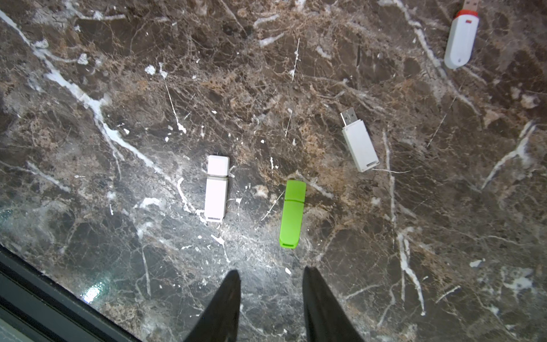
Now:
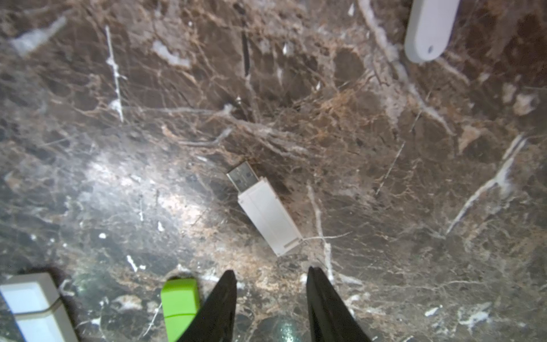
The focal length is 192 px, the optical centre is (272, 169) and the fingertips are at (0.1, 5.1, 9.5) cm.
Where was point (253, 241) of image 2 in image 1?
[344, 164]
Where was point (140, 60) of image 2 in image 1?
[309, 53]
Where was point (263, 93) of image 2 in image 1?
[364, 75]
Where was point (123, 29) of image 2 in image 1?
[305, 40]
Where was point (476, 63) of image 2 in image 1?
[489, 73]
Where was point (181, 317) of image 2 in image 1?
[295, 203]
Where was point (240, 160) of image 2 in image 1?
[346, 108]
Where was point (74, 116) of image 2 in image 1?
[272, 75]
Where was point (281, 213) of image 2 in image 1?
[368, 142]
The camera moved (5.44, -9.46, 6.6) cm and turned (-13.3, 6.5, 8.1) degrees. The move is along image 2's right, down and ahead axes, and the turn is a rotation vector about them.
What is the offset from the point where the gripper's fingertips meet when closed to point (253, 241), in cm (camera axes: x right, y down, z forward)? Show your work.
In image 1: (344, 164)
Lens distortion: small
With the camera's turn undone = (344, 164) rotated by (13.3, -6.5, -8.1) degrees = (318, 111)
Shift in y = 111 - 241 = -130 px
Pixels from centre = 111 - 169 = -58 px
Depth = (focal length * move down - pixels from centre * move ahead) / shift = (192 * (-9.46) - (-58) * 6.6) / (-130) = (-1816.32 - (-382.8)) / (-130) = -1433.52 / (-130) = 11.0 cm
Right of the camera: about -1.1 cm
Down from the camera: about 3.9 cm
From the fingertips = (right, down, depth) - fingertips = (-1.1, 3.9, 11.0) - (0.1, 5.1, 9.5) = (-1.2, -1.2, 1.5) cm
Between the fingers? no
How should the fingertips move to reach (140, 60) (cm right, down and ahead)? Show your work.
In image 1: (309, 53)
Lens distortion: small
With the camera's turn undone = (309, 53) rotated by (13.3, -6.5, -8.1) degrees = (269, -21)
Shift in x = 269 - 140 = 129 px
Pixels from centre = 269 - 272 = -3 px
Depth = (focal length * move right - pixels from centre * move ahead) / shift = (192 * 5.44 - (-3) * 6.6) / 129 = (1044.48 - (-19.8)) / 129 = 1064.28 / 129 = 8.3 cm
Right of the camera: about -5.8 cm
Down from the camera: about -4.4 cm
From the fingertips = (right, down, depth) - fingertips = (-5.8, -4.4, 8.3) - (0.1, 5.1, 9.5) = (-5.9, -9.5, -1.2) cm
Between the fingers? no
